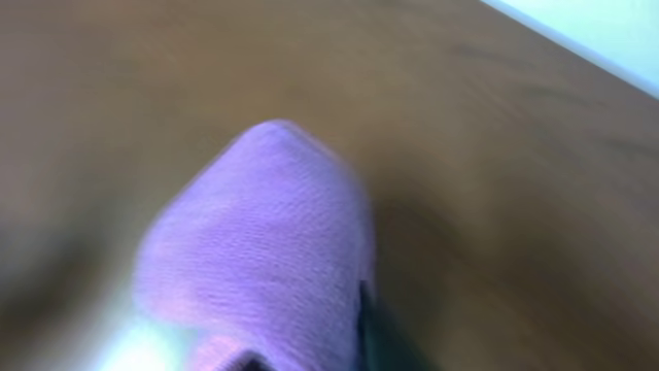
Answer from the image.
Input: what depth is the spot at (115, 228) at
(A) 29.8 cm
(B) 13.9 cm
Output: A
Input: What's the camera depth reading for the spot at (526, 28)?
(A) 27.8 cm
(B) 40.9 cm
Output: B
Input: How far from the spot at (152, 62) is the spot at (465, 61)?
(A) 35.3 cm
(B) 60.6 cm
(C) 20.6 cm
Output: A
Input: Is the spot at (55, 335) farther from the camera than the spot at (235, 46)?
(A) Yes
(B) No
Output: B
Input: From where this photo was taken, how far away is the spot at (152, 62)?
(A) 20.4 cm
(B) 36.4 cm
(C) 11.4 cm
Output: B
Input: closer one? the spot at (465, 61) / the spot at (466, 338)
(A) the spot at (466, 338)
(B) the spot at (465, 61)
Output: A
